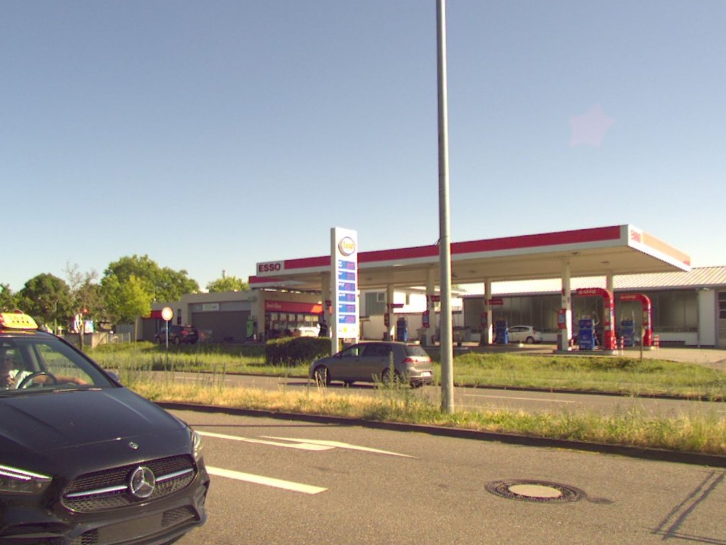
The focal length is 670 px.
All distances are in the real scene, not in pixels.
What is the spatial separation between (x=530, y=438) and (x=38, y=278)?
232 feet

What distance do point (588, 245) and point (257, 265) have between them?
2119 centimetres

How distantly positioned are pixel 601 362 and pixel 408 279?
21.0 metres

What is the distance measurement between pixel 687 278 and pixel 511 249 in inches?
1077

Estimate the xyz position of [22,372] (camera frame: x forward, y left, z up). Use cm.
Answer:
(559, 304, -86)

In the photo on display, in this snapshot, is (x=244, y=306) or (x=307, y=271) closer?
(x=307, y=271)

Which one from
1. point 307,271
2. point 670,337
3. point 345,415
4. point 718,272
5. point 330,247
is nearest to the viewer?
point 345,415

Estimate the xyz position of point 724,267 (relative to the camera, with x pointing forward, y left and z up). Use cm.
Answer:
(6109, -2969, 24)

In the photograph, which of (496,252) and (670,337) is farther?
(670,337)

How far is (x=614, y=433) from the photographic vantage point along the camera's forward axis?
8406mm

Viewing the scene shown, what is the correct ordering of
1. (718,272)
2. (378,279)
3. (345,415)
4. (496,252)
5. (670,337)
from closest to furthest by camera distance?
(345,415), (496,252), (378,279), (670,337), (718,272)

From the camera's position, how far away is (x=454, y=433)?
9.10 meters

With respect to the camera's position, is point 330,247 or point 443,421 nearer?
point 443,421

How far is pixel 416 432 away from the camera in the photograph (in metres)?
9.38

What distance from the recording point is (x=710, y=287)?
52252mm

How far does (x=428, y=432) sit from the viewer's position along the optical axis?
30.4 ft

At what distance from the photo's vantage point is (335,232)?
104 feet

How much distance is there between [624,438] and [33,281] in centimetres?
7155

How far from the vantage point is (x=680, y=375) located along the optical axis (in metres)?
25.2

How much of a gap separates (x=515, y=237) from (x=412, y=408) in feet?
88.0

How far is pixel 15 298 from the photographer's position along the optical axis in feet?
215

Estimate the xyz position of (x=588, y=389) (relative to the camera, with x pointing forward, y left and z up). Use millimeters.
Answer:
(20822, -6567, -3384)

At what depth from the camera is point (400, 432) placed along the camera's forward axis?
9523mm
